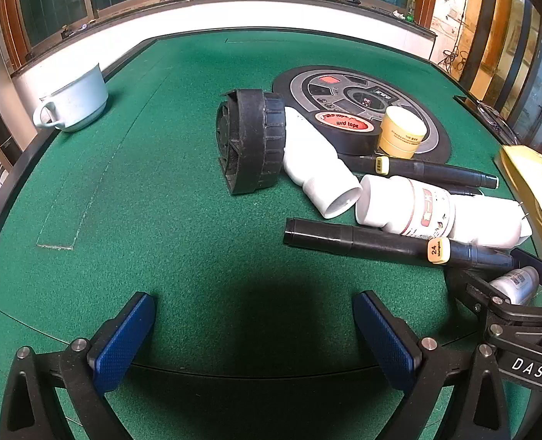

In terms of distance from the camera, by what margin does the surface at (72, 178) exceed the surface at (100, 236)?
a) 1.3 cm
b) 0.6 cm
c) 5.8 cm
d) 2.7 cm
d
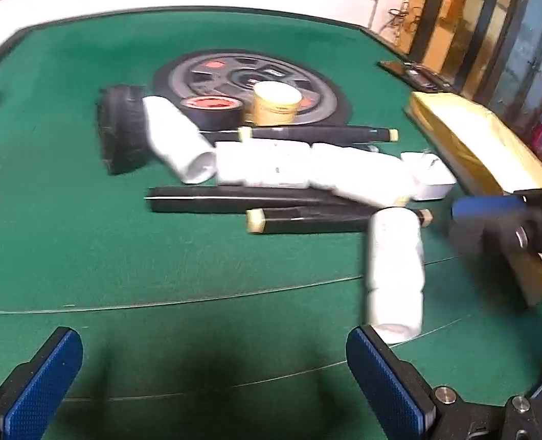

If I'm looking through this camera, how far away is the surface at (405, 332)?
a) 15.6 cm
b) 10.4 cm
a
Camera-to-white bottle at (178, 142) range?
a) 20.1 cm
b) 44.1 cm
a
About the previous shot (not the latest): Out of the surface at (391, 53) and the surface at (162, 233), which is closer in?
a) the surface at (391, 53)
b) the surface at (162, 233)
b
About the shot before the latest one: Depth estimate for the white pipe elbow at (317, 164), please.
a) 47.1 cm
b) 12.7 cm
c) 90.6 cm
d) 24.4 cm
b
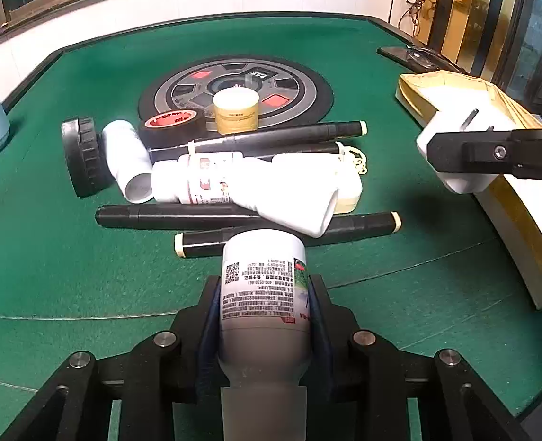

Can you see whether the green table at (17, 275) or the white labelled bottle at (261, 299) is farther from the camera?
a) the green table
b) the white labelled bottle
a
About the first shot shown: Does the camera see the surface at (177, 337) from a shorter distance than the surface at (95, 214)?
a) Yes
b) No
a
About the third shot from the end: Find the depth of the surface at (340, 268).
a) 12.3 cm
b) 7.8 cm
a
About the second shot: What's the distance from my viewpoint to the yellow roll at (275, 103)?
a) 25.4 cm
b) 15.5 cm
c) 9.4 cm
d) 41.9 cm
a
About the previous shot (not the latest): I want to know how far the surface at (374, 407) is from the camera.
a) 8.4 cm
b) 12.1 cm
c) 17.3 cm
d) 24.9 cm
a
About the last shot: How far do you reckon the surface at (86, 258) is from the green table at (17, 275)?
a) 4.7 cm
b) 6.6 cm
b
